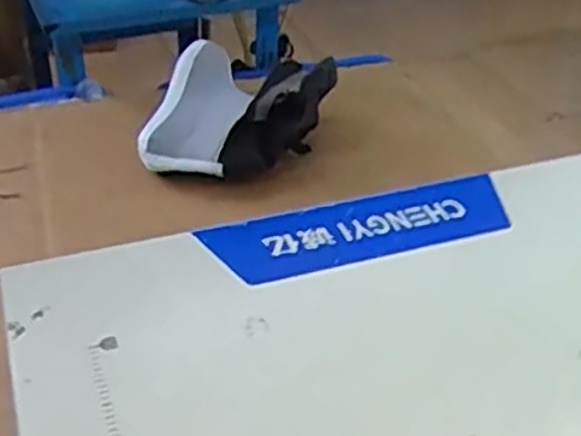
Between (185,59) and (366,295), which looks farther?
(185,59)

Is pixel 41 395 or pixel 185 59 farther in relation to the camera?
pixel 185 59

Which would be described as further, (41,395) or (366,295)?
(366,295)

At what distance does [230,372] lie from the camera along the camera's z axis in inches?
20.21

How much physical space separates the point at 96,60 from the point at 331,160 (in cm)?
128.7

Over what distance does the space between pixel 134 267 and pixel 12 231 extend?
359mm

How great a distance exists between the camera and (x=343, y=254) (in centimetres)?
60.1

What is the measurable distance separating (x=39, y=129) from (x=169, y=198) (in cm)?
21.6

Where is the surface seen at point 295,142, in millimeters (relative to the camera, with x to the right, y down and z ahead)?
(6, -90, 908)

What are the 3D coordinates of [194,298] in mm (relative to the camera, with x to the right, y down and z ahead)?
(-68, 56, 534)

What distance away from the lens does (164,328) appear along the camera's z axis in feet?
1.711

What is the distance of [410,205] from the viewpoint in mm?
644

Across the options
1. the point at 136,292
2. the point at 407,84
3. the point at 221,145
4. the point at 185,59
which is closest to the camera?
the point at 136,292

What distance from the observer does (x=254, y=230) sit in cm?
60.7

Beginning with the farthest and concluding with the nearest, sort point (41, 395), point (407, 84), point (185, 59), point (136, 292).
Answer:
point (407, 84), point (185, 59), point (136, 292), point (41, 395)

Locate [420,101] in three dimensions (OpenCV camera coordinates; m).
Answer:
(0.188, -0.168, 1.098)

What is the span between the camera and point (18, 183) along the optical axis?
911mm

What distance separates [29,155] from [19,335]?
47.3cm

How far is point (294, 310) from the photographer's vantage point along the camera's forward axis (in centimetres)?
55.2

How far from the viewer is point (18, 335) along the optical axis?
1.704 ft

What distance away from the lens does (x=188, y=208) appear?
3.038 feet

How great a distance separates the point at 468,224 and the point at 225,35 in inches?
44.11

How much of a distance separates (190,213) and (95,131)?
0.178 metres
